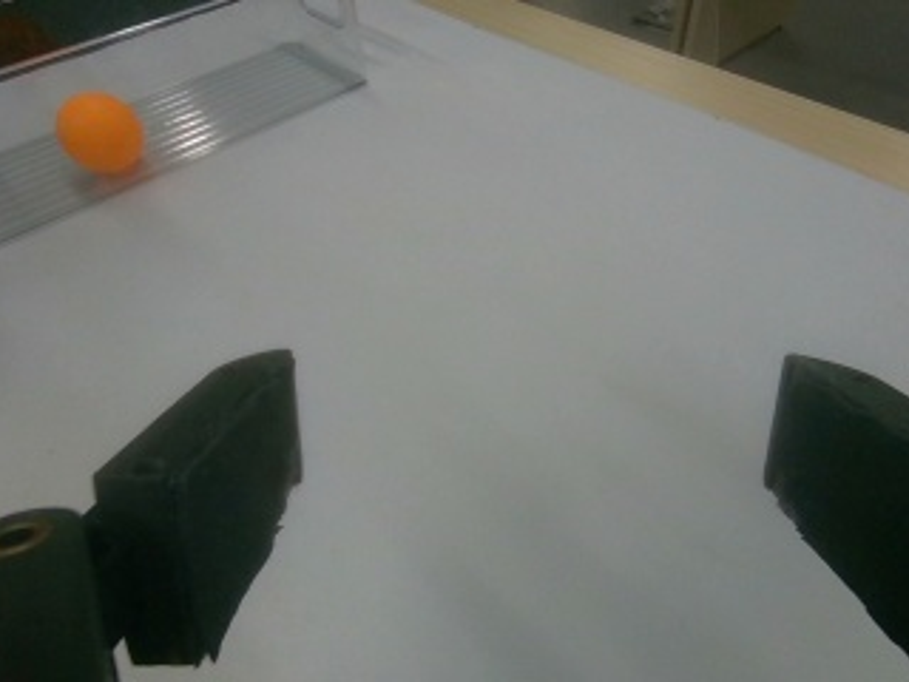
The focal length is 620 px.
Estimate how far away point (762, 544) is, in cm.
19.2
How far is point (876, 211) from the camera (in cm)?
29.6
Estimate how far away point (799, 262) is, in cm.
27.5
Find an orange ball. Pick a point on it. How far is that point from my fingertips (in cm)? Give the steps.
Where the fingertips would meet: pixel (524, 376), depth: about 11.2 cm
Orange ball: pixel (98, 126), depth: about 31.3 cm
Ahead = object depth - fingertip depth = 31.3 - 11.2 = 20.1 cm
Right of the fingertips: about -20.2 cm
Down from the fingertips: about -11.6 cm
Distance = sqrt(ahead^2 + right^2 + down^2) = sqrt(20.1^2 + (-20.2)^2 + (-11.6)^2) = 30.8 cm
